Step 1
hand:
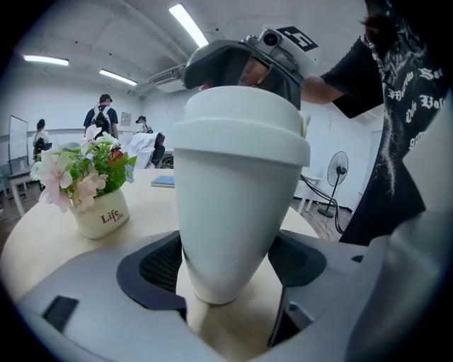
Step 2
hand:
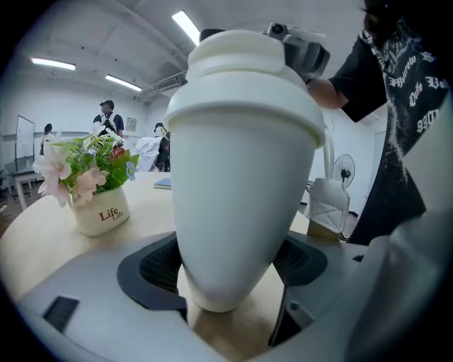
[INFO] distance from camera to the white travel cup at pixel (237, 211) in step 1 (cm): 3.7
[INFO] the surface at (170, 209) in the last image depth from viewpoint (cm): 28.0
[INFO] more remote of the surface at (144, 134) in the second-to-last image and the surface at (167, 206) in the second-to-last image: surface at (144, 134) in the second-to-last image
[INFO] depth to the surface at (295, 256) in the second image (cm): 8.2
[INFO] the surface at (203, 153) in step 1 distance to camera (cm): 3.2
